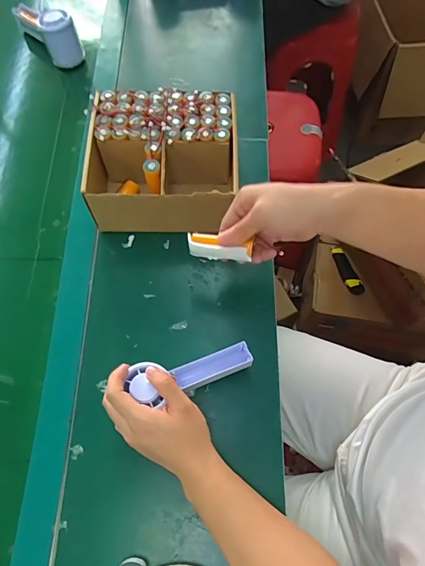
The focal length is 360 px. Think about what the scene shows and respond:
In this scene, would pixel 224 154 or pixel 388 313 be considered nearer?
pixel 224 154

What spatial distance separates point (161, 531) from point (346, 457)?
0.273 metres

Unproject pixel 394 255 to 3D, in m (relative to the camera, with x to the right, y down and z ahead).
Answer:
(0.212, -0.025, 0.434)

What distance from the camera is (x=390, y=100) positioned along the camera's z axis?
1.578 metres

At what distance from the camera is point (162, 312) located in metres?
0.475

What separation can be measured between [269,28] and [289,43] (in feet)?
0.277

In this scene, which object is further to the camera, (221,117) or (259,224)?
(221,117)

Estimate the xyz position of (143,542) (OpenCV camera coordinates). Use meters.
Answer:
(-0.075, 0.279, 0.338)

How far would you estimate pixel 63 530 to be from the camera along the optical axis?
0.343 m

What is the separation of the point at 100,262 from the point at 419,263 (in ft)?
1.321

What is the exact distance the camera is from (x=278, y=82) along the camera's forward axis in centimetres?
164.5

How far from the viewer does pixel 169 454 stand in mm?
325

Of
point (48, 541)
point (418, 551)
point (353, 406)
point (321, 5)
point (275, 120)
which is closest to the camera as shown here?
point (418, 551)

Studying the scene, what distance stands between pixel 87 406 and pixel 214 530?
20.4cm

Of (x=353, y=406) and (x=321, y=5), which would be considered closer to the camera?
(x=353, y=406)

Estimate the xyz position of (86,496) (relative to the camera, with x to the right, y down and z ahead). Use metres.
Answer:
(-0.141, 0.238, 0.362)

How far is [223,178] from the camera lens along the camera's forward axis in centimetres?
57.1

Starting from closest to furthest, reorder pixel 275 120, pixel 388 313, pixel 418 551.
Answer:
pixel 418 551
pixel 388 313
pixel 275 120

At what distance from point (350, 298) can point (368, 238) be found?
558 millimetres

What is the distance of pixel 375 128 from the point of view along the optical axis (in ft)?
5.980

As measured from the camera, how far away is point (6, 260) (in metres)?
0.536

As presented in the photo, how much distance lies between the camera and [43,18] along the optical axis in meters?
0.690

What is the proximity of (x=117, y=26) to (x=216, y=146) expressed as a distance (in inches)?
16.91
